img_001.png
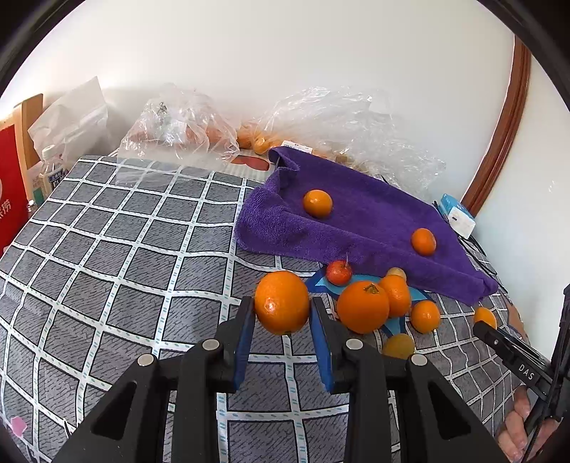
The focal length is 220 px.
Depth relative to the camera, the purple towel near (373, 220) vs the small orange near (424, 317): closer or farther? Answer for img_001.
Farther.

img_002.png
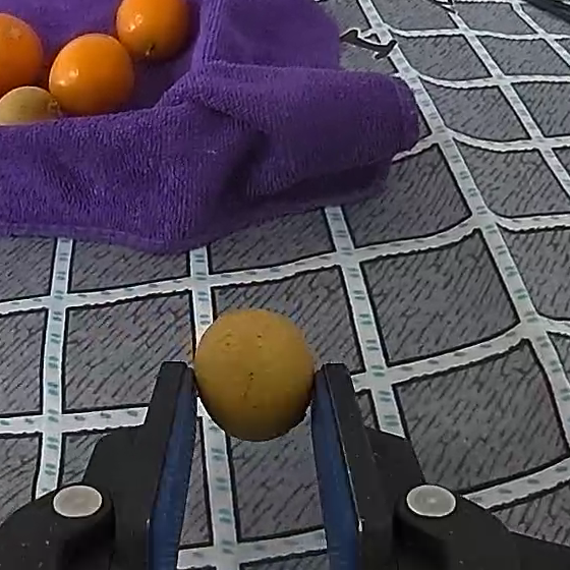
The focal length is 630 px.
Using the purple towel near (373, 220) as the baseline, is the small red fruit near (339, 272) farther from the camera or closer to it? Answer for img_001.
Closer.

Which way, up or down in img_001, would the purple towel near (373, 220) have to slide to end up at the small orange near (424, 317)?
Down.

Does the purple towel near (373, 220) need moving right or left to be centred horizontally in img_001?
Left.

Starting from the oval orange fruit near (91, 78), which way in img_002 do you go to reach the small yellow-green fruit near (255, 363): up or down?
Down.

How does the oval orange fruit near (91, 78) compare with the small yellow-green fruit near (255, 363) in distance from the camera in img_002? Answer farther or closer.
Farther.

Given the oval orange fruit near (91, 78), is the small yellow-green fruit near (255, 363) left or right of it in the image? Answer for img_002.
Right.

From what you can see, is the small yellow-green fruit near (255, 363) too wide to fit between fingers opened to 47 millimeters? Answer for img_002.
No.

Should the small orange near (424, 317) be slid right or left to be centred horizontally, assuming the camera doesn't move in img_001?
Left.

